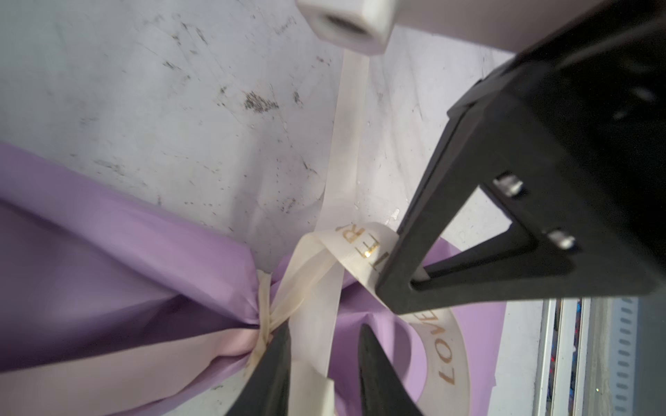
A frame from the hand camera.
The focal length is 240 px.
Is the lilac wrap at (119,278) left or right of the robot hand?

left

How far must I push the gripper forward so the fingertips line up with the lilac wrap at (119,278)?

approximately 1.9 cm

